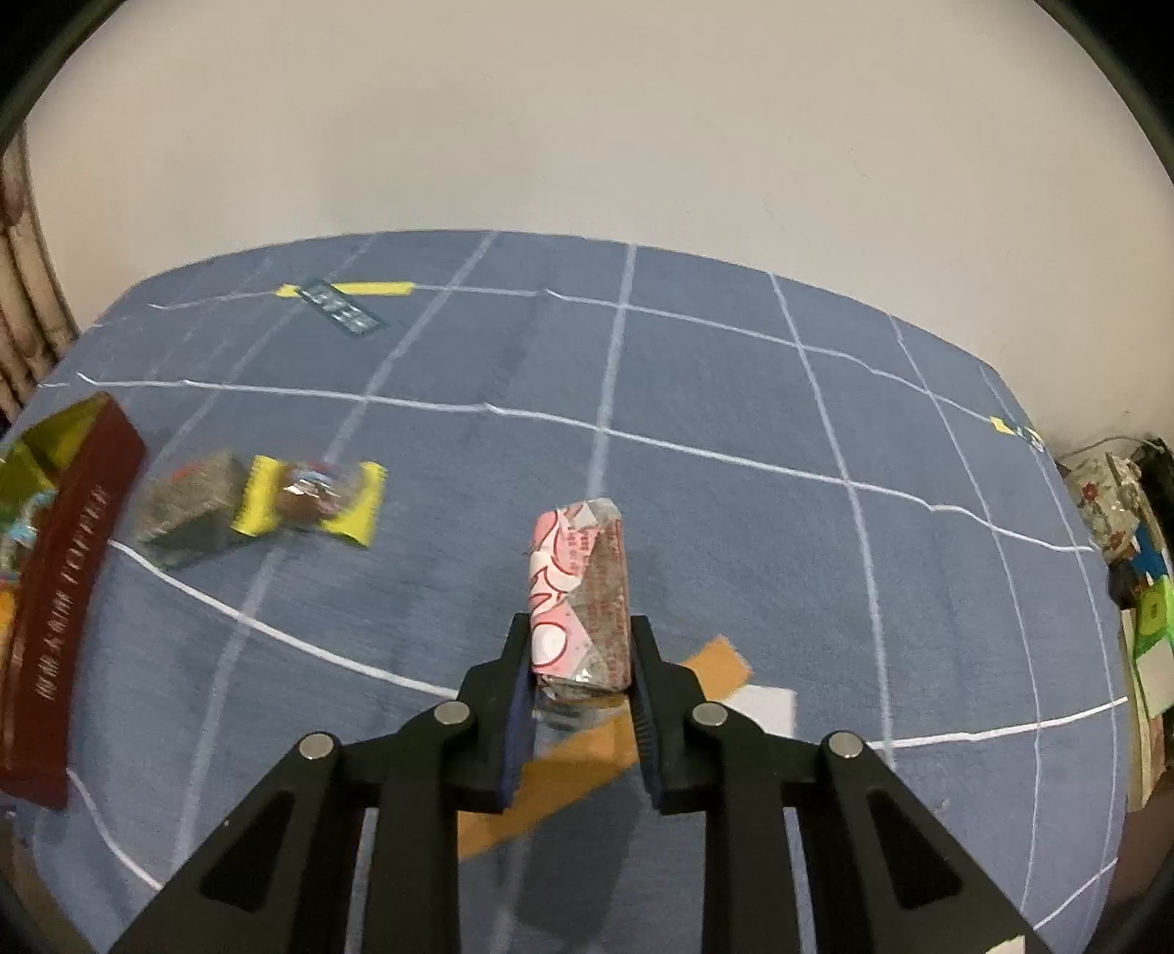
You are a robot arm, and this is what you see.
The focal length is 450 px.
<question>How wide is the pink-wrapped snack bar at 580,637 from the gripper's point of view (centimeters)?</question>
<answer>2.3 cm</answer>
<question>Work out whether the blue grid cloth at 821,494 or the pink-wrapped snack bar at 580,637 is the more distant one.</question>
<answer>The blue grid cloth</answer>
